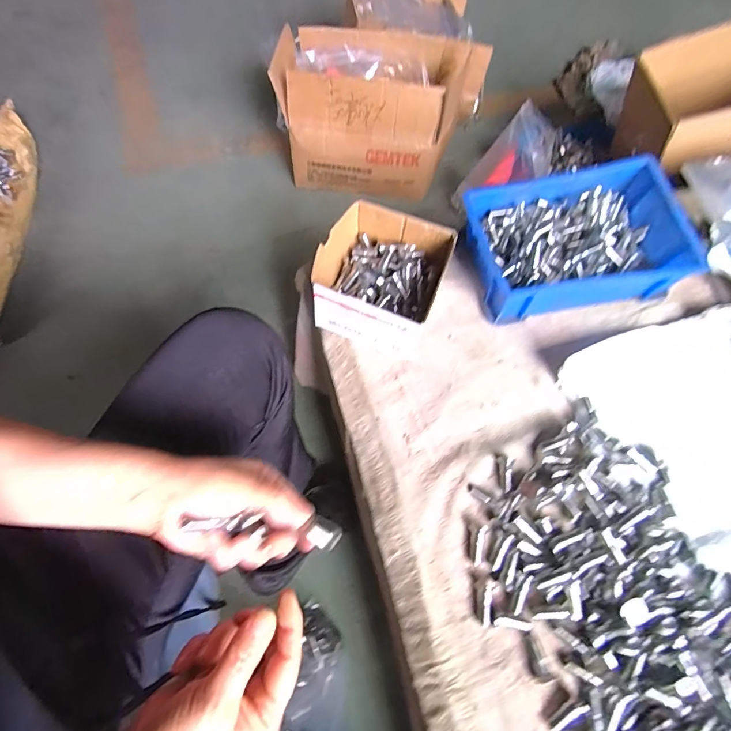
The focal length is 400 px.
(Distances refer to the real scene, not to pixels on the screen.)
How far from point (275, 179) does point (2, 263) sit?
2.171 ft

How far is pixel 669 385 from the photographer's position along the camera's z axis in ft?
1.646

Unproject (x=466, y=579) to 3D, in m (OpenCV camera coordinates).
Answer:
(0.098, 0.208, 0.393)

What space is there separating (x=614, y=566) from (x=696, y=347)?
0.306 metres

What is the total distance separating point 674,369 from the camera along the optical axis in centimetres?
50.8

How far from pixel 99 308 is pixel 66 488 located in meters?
0.742

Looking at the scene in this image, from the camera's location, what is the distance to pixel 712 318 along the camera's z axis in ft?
1.713

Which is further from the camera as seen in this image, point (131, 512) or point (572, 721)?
point (572, 721)

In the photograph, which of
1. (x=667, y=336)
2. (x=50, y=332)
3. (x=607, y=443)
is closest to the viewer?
(x=607, y=443)

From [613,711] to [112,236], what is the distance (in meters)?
1.212

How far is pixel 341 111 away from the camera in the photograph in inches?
35.41

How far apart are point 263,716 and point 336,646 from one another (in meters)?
0.406

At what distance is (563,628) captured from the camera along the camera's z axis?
1.221ft

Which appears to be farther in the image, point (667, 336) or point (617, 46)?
point (617, 46)

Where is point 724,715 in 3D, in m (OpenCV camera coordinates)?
(0.299, 0.291, 0.336)

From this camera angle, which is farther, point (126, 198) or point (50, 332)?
point (126, 198)

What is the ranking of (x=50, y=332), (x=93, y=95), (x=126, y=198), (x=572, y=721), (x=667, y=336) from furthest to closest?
(x=93, y=95), (x=126, y=198), (x=50, y=332), (x=667, y=336), (x=572, y=721)

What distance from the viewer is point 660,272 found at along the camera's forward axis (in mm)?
476

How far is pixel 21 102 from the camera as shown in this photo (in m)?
1.181

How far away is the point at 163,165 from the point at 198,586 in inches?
44.48

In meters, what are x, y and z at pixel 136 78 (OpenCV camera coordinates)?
(-0.757, -0.949, 1.333)

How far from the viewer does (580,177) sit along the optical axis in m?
0.531

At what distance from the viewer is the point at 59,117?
1183mm
